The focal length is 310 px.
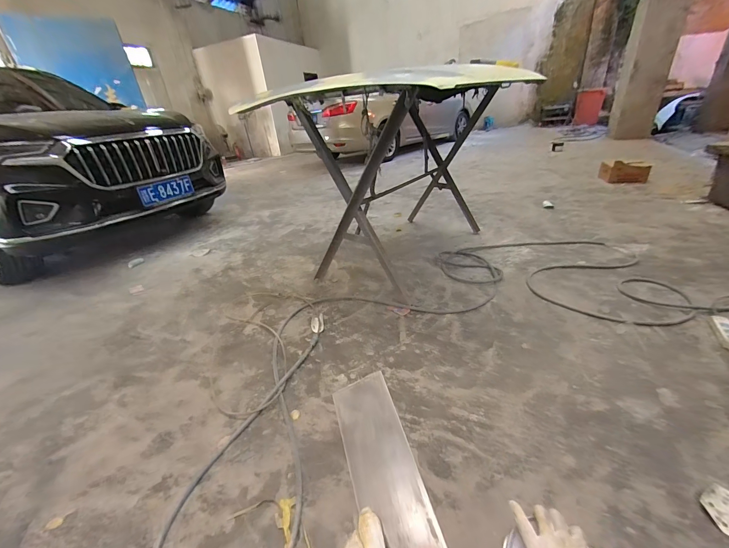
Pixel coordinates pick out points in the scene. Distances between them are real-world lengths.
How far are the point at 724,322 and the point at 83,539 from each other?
2.262 m

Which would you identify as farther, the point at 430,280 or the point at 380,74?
the point at 430,280

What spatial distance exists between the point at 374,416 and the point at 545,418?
751 mm

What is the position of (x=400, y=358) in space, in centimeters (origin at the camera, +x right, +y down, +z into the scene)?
(14.5, 33.8, 124.1)

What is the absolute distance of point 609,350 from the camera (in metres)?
1.205

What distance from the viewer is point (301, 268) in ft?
6.563

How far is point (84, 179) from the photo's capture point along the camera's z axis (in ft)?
6.358

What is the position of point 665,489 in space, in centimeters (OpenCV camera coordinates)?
(75.0, 53.7, 77.0)

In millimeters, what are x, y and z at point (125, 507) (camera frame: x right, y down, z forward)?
(-653, 638, 846)

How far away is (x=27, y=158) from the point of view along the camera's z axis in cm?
179.2

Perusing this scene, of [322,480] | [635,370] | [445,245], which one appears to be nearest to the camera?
[322,480]

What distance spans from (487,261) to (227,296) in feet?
5.041

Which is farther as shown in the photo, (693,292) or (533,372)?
(693,292)

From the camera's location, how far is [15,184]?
1.771 meters

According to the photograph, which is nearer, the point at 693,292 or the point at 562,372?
the point at 562,372

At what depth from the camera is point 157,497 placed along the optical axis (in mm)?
863

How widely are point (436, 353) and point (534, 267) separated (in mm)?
867

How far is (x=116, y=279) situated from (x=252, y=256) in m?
0.936

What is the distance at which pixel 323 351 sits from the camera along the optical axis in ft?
4.299

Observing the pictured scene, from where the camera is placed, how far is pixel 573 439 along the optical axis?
0.894 meters

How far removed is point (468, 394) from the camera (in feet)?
3.525

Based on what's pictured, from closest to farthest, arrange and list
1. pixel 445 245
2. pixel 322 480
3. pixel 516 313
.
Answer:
pixel 322 480 → pixel 516 313 → pixel 445 245

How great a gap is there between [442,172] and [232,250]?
1680 mm
